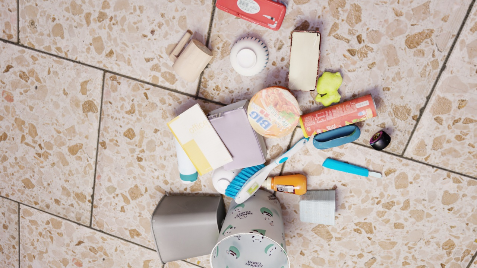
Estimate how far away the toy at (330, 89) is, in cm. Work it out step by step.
Opposite edges: (328, 71), (328, 106)
Real size ≈ 10.3 cm
Apparent size = 106 - 71 = 35 px
Focal length ≈ 340 px
Distance from the camera = focal length * real size / apparent size = 340 * 10.3 / 35 = 100.1 cm
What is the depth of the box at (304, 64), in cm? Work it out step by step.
Opposite edges: (306, 30), (302, 91)
Real size ≈ 17.2 cm
Apparent size = sqrt((306 - 302)^2 + (91 - 30)^2) = 61 px
Distance from the camera = focal length * real size / apparent size = 340 * 17.2 / 61 = 95.9 cm
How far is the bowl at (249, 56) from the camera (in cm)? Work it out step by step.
Opposite edges: (249, 36), (249, 76)
Real size ≈ 11.9 cm
Apparent size = 76 - 36 = 40 px
Distance from the camera = focal length * real size / apparent size = 340 * 11.9 / 40 = 101.2 cm
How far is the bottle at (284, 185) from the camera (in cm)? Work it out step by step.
Opposite edges: (263, 182), (306, 189)
Real size ≈ 14.5 cm
Apparent size = sqrt((306 - 263)^2 + (189 - 182)^2) = 44 px
Distance from the camera = focal length * real size / apparent size = 340 * 14.5 / 44 = 112.0 cm
